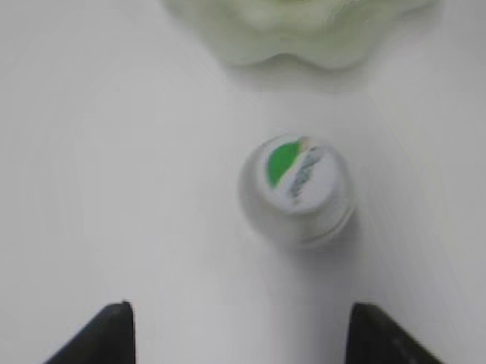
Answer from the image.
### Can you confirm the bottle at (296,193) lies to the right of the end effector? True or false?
True.

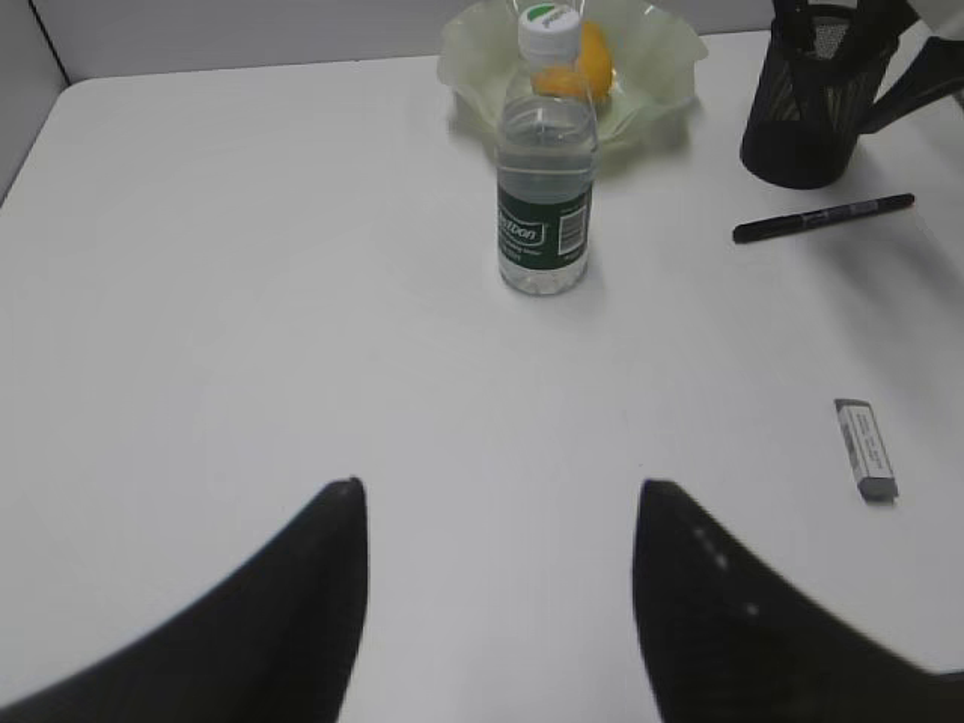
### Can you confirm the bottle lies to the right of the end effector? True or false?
True.

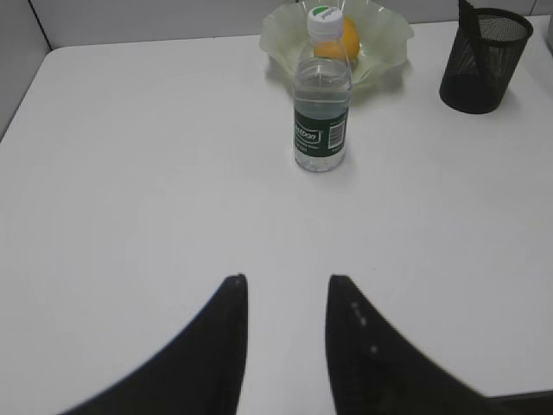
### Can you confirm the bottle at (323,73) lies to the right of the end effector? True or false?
True.

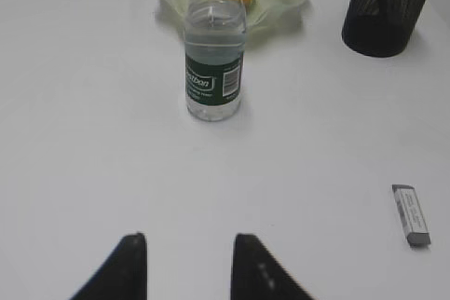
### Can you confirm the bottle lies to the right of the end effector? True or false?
True.

